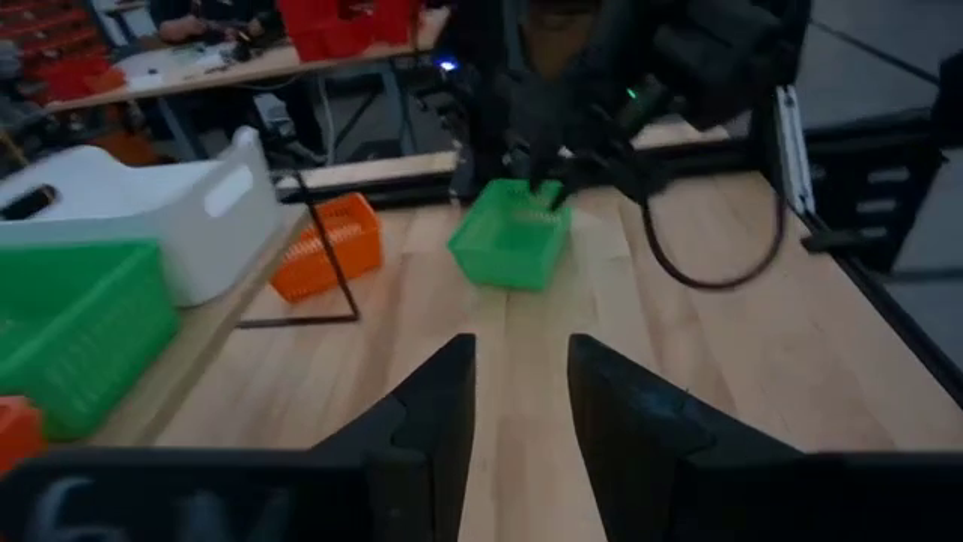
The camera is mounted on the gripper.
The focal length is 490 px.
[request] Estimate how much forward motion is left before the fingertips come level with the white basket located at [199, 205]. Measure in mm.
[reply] 218 millimetres or so.
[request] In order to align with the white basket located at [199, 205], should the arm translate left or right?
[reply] It's left for the white basket located at [199, 205].
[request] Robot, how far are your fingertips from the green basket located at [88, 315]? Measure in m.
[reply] I estimate 0.267 metres.
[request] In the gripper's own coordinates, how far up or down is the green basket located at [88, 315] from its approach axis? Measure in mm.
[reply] The gripper should go 52 millimetres down.
